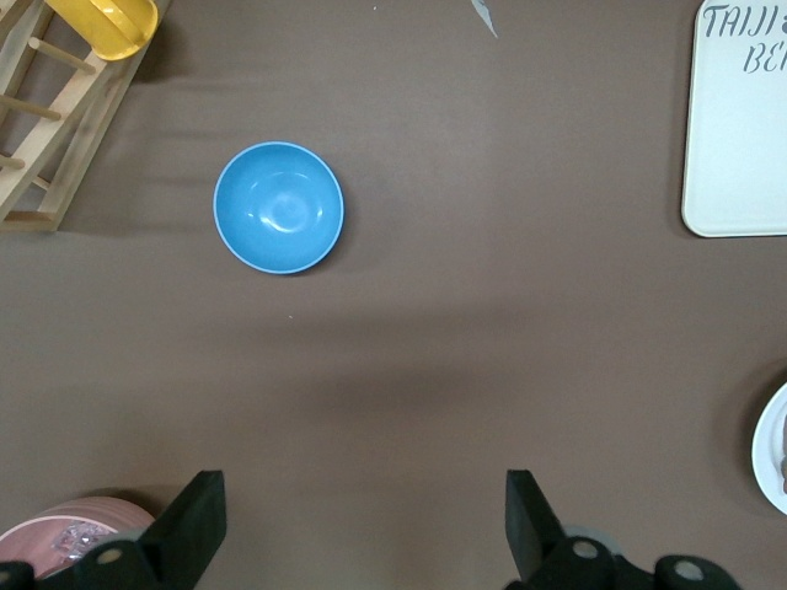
Distance of the blue bowl at [277, 197] from the lens? No need to be exact.
=> ~21 inches
What's the sideways correction so the jaws line up with the blue bowl at [277, 197]? No need to be exact.
=> 5 inches to the left
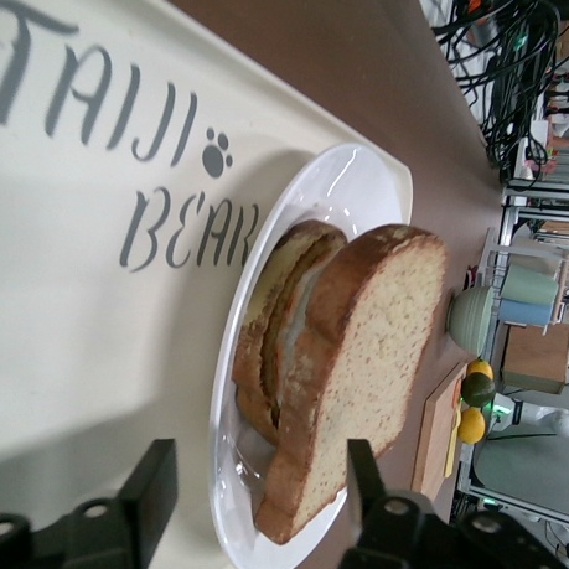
Distance of the plate at [346, 189] from the lens? No need to be exact.
=> ~11 inches
